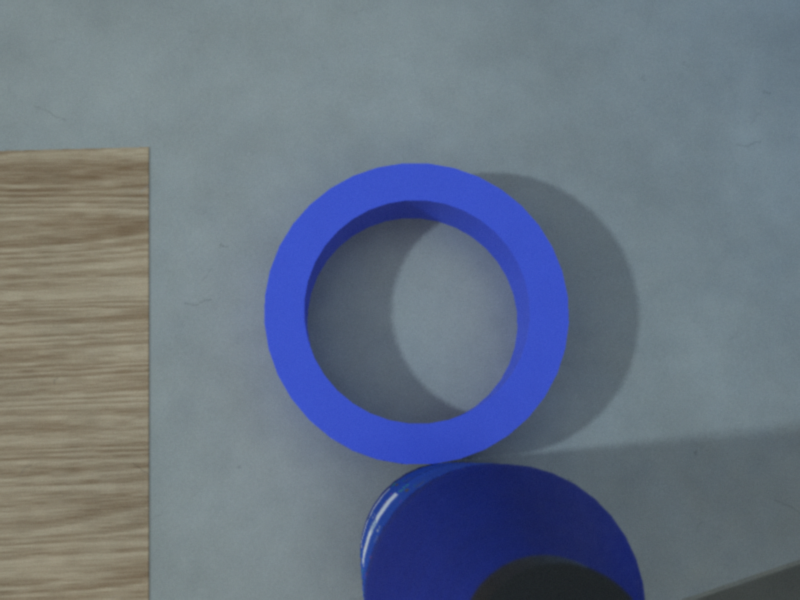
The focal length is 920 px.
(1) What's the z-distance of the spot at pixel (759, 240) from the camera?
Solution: The spot at pixel (759, 240) is at a depth of 343 mm.
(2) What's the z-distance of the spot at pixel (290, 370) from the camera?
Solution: The spot at pixel (290, 370) is at a depth of 302 mm.
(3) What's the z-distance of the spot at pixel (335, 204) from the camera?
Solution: The spot at pixel (335, 204) is at a depth of 312 mm.
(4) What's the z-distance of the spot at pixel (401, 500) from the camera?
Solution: The spot at pixel (401, 500) is at a depth of 223 mm.
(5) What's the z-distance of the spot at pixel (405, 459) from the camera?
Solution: The spot at pixel (405, 459) is at a depth of 299 mm.
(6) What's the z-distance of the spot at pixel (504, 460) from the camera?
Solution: The spot at pixel (504, 460) is at a depth of 324 mm.
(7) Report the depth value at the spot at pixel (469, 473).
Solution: The distance between the lens and the spot at pixel (469, 473) is 201 mm.
